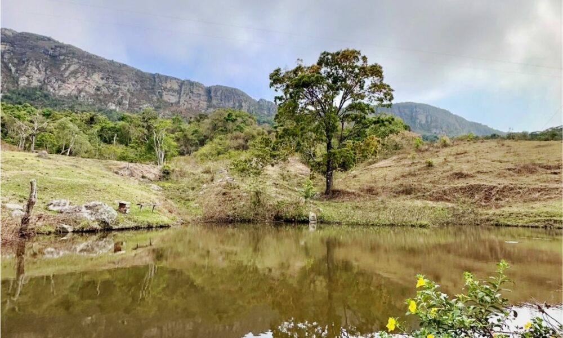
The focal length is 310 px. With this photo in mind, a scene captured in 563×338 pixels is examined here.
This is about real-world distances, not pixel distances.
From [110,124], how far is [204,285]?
211ft

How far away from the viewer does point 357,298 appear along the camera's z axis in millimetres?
5691

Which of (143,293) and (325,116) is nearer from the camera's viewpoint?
(143,293)

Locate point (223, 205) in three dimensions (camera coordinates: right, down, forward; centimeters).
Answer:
(-375, 237, 1997)

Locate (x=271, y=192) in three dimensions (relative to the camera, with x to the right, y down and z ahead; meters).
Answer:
(-0.72, 1.64, 21.31)

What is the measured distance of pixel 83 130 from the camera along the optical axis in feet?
173

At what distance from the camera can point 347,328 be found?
4.50m

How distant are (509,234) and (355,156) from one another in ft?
33.5

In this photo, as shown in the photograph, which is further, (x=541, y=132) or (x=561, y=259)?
(x=541, y=132)

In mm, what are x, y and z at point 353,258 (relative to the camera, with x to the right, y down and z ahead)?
(2160, 2664, 9258)

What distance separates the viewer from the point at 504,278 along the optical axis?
2604mm

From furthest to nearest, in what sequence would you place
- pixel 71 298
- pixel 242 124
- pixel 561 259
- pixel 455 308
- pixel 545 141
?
pixel 242 124 > pixel 545 141 > pixel 561 259 > pixel 71 298 > pixel 455 308

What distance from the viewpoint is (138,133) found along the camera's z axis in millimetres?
48094

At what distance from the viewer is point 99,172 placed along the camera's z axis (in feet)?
77.2

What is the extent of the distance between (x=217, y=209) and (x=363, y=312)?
50.8 ft

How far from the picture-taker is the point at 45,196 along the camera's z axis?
14.4 metres

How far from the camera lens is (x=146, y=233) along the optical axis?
45.2ft

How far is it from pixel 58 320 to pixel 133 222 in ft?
36.5

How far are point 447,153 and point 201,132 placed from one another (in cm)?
4288

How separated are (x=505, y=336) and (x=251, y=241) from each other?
10.6 meters

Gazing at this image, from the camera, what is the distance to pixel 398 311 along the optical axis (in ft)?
16.8

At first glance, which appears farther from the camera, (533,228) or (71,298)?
(533,228)

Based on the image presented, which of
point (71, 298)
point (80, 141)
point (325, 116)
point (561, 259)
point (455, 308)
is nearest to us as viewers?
point (455, 308)
